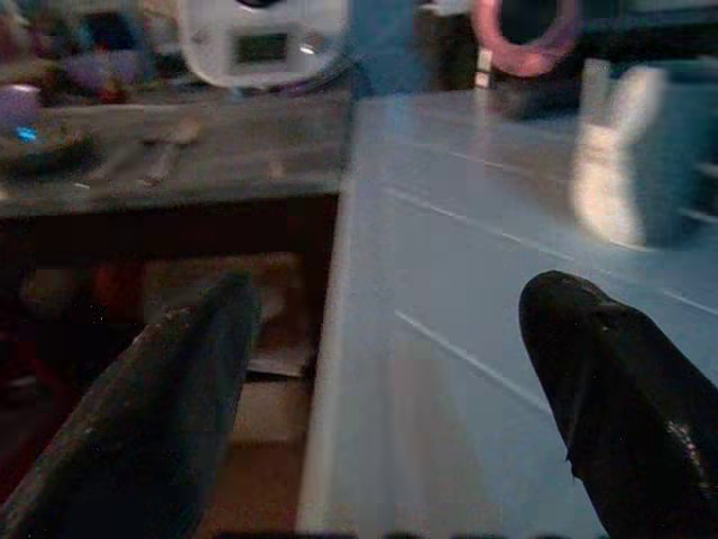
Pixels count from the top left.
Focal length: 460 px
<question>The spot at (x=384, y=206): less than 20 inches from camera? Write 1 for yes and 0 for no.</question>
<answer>1</answer>
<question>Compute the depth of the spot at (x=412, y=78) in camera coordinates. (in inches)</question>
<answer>34.6 inches</answer>
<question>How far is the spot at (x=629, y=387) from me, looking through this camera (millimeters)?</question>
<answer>64 millimeters</answer>
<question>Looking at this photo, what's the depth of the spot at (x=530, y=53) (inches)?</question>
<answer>24.3 inches</answer>
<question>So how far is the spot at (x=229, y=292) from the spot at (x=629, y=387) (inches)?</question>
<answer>2.6 inches</answer>
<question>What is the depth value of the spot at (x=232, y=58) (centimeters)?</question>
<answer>76.2 centimeters</answer>
